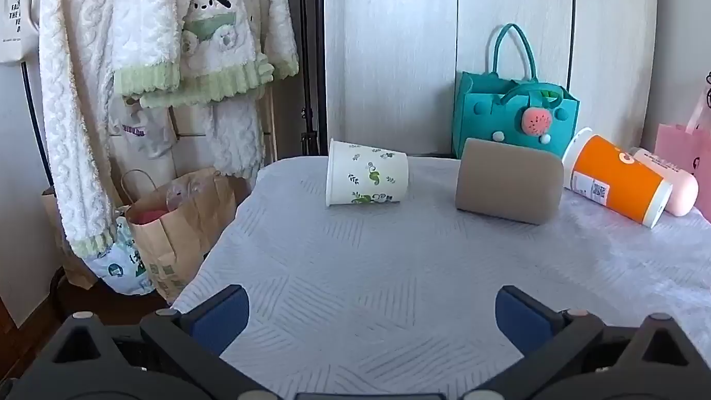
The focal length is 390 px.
[request] In the real world, how wide is the white paper cup @ (x=361, y=174)? [centimeters]
[reply] 5.6 cm
[request] how long is the thing, the white paper cup @ (x=361, y=174)
[centimeters]
[reply] 8.1 cm
[request] Report the depth value at the teal bag @ (x=491, y=104). [centimeters]
[reply] 79.2 cm
[request] How far would I have to move to get from the brown paper bag @ (x=77, y=272) to the teal bag @ (x=491, y=104) in a straight line? [centimeters]
[reply] 128.7 cm
[request] Which would the camera see as farther away: the brown paper bag @ (x=77, y=272) or the white paper cup @ (x=361, y=174)?
[reply] the brown paper bag
